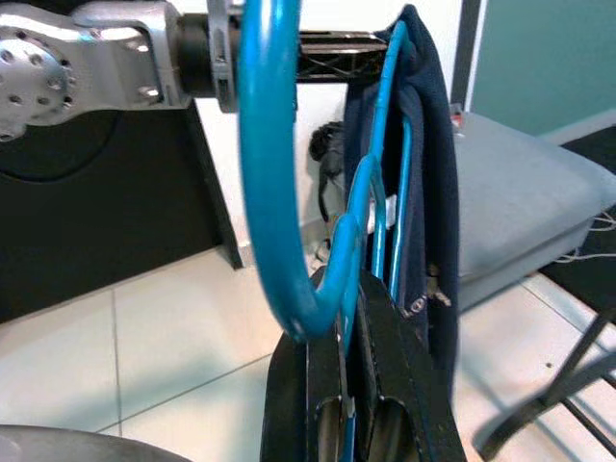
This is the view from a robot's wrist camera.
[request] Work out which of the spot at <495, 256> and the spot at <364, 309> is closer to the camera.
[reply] Looks like the spot at <364, 309>.
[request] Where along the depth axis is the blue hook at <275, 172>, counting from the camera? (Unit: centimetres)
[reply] Close to 6.0 cm.
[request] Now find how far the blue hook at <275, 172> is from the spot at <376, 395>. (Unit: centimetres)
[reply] ~4.0 cm
